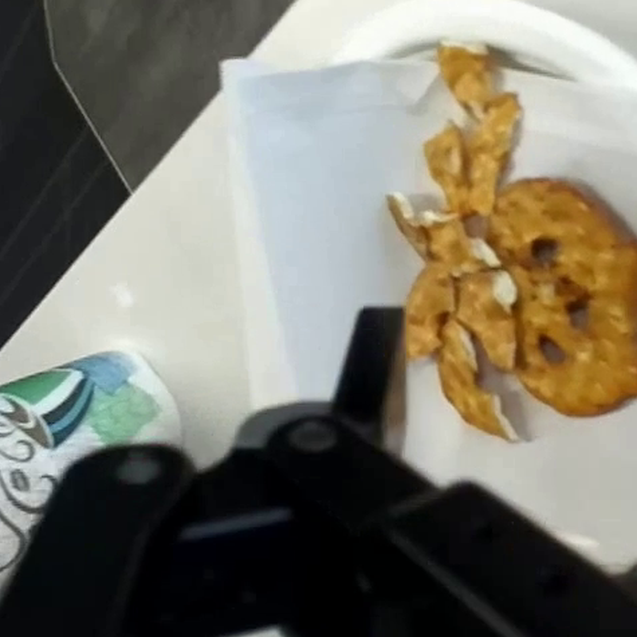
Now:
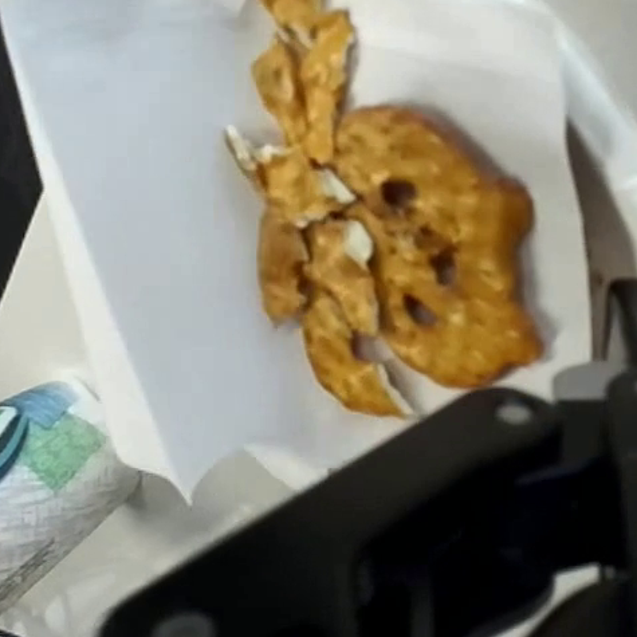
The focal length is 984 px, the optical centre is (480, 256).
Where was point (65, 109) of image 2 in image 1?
[254, 130]
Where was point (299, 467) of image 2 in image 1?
hidden
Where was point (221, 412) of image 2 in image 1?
hidden
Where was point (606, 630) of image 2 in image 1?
on the gripper
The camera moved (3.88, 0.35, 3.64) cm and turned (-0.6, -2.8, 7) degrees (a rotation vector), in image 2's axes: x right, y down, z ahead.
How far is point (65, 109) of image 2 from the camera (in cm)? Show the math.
Match in image 1: (254, 130)
Lens distortion: small
Corrected for the turn = (254, 130) rotated by (0.6, 2.8, -7) degrees = (290, 146)
Disparity in x = 290 - 65 = 225 px
Pixels from centre = 290 - 480 = -190 px
Depth = (focal length * move right - pixels from centre * move ahead) / disparity = (984 * 3.88 - (-190) * 3.64) / 225 = (3817.92 - (-691.6)) / 225 = 4509.52 / 225 = 20.0 cm
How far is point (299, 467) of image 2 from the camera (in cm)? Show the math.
Match in image 1: hidden, so can't triangulate
Depth ≈ 24.9 cm
